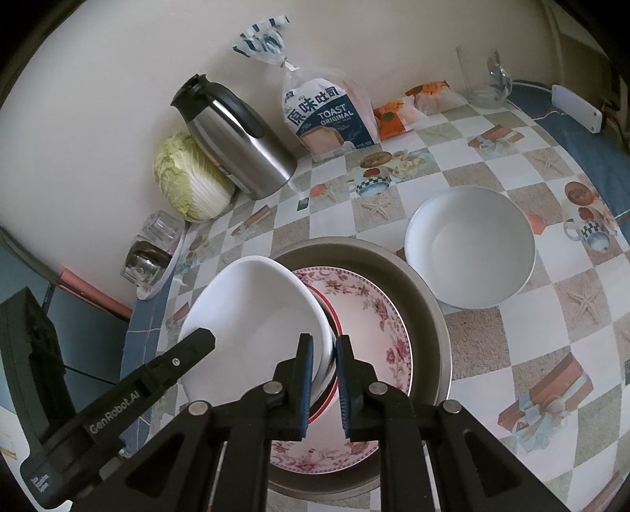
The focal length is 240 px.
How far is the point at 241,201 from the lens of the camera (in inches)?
19.74

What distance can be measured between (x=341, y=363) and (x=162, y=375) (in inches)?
3.94

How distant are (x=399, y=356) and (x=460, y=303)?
5.9 cm

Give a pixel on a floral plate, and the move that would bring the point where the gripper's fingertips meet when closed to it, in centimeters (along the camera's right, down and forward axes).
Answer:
[378, 311], offset (4.7, -0.9, 6.3)

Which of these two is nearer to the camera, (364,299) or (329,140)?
(364,299)

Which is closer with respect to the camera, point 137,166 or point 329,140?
point 329,140

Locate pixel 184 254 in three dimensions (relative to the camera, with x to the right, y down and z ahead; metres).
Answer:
(-0.336, -0.057, 0.534)

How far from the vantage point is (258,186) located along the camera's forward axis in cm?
43.6

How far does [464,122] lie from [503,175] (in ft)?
0.48

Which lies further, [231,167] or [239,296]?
[231,167]

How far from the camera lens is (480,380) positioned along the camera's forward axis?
0.522 ft

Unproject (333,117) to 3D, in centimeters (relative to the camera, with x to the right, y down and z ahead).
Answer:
(2.2, -25.0, 31.9)

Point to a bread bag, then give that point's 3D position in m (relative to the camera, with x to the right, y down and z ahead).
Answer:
(327, 118), at (0.012, -0.250, 0.322)

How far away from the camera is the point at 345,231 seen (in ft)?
1.01

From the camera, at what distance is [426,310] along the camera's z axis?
161mm

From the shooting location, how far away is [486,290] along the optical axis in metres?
0.17

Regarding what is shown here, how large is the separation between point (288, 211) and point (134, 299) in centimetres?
137.2

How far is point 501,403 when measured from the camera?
13.9 centimetres

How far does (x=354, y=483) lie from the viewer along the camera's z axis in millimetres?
124
